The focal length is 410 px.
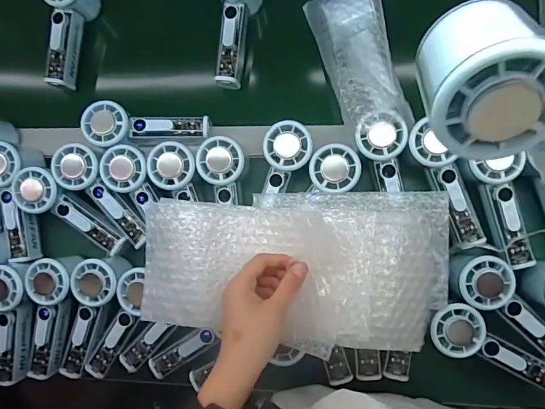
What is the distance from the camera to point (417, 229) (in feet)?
1.32

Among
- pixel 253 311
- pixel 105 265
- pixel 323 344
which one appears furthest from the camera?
pixel 105 265

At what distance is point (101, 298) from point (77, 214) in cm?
11.4

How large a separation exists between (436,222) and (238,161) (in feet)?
0.76

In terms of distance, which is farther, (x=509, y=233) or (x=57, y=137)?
(x=57, y=137)

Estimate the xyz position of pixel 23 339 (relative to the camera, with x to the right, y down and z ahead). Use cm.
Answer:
(-32.5, 17.6, 52.9)

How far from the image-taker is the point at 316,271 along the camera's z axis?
1.297 feet

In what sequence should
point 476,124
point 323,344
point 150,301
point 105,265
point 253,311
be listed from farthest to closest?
point 105,265
point 150,301
point 323,344
point 253,311
point 476,124

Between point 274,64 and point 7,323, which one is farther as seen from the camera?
point 274,64

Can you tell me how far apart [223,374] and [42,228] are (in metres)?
0.37

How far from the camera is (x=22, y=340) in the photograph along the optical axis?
0.53 metres

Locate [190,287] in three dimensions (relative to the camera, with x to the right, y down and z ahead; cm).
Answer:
(-8.3, 8.4, 41.0)

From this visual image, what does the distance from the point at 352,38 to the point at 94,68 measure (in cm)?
39.9

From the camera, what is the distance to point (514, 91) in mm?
176

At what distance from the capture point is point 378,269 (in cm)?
39.1

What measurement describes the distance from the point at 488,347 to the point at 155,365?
1.263ft

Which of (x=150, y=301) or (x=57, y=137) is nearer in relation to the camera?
(x=150, y=301)

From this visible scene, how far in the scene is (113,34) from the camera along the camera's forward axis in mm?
656

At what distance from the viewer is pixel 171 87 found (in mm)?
764

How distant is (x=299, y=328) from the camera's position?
399 mm

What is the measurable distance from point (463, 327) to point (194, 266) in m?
0.29

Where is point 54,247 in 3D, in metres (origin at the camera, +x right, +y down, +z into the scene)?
(-0.295, 0.059, 0.552)

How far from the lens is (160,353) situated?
0.50 meters
